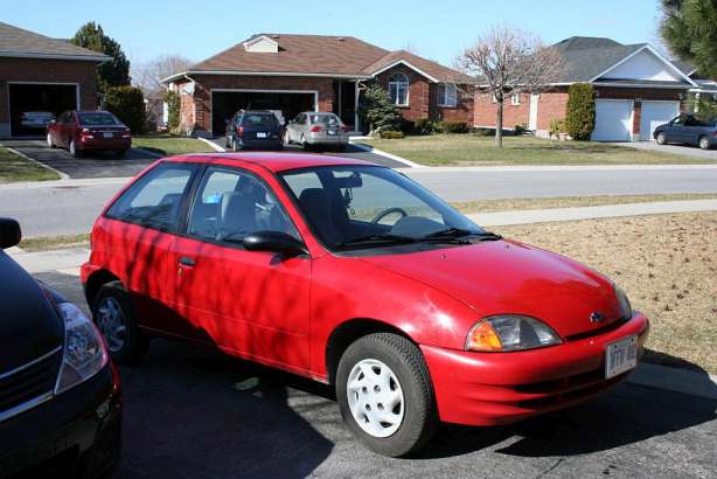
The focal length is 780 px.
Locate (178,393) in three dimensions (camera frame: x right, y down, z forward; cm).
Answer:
(-119, 102, 518)

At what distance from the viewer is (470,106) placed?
148 ft

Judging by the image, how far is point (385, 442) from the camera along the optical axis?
162 inches

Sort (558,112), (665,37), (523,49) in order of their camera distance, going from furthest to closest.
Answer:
1. (558,112)
2. (523,49)
3. (665,37)

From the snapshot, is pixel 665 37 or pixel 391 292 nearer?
pixel 391 292

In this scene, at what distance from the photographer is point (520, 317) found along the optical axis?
3961 mm

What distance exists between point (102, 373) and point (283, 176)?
196 cm

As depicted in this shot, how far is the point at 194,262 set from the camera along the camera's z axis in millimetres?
5133

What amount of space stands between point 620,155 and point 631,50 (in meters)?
12.3

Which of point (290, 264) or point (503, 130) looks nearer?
point (290, 264)

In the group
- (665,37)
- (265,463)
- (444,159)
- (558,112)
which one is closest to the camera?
(265,463)

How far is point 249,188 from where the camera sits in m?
5.17

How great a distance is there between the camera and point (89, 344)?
360cm

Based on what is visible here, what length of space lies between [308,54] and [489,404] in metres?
40.1

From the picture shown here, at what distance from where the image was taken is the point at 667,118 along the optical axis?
44.8 meters

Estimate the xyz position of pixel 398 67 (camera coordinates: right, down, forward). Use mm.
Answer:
(2175, -9299, 42219)

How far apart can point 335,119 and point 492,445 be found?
28.3 metres

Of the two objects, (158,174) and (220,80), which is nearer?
(158,174)

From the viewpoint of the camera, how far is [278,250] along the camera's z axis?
455cm

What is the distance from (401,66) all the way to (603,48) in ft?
41.6

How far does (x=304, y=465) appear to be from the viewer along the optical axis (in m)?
4.03

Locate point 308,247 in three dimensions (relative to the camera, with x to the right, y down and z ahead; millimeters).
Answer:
(-291, 45, 4590)

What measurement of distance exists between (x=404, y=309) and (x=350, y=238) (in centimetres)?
84
